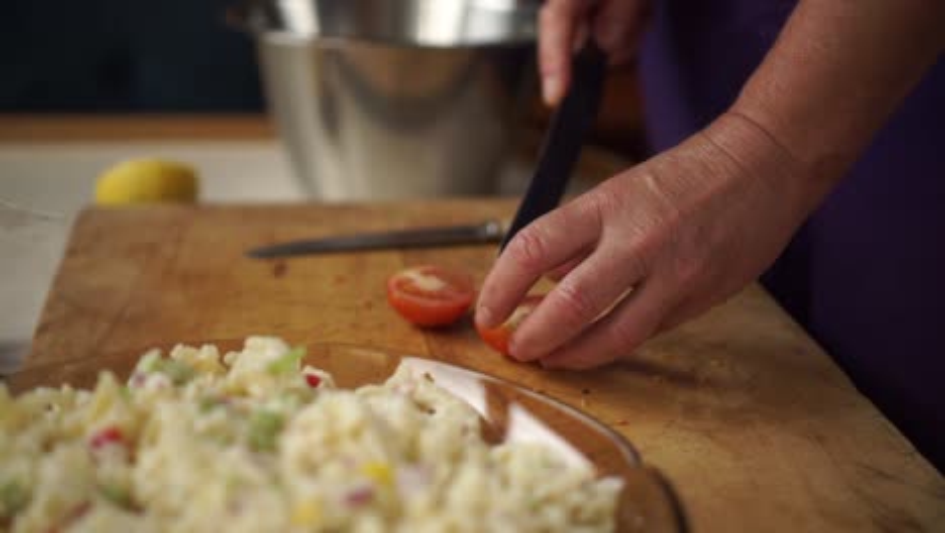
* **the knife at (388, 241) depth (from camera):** 102cm
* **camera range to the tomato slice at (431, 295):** 90cm
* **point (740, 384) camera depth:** 87cm
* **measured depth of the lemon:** 113cm
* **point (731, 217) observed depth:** 80cm
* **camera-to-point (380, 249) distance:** 102cm
